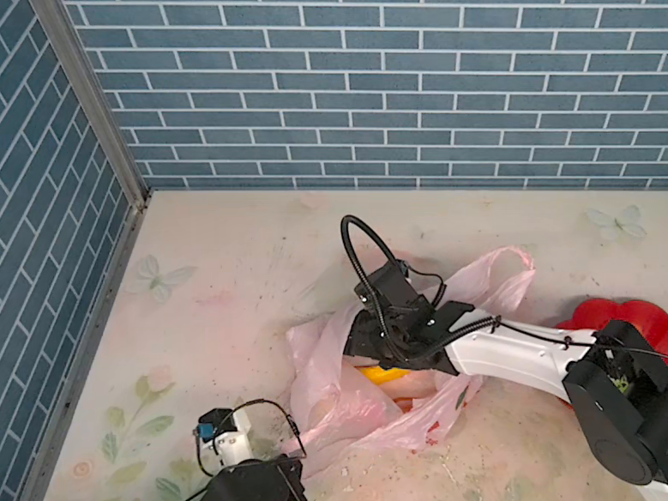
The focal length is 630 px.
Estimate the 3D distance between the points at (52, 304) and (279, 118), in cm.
48.1
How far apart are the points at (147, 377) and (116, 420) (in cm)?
7.7
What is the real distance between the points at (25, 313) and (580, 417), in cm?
79.1
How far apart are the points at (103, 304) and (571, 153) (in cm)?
90.2
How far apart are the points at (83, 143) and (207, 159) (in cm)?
21.6
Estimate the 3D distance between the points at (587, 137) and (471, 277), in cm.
44.6
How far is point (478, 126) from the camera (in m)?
1.152
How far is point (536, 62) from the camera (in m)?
1.049
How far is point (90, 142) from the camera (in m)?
1.113
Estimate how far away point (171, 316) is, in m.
1.062
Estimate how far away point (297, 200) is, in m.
1.228
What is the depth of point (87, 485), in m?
0.877
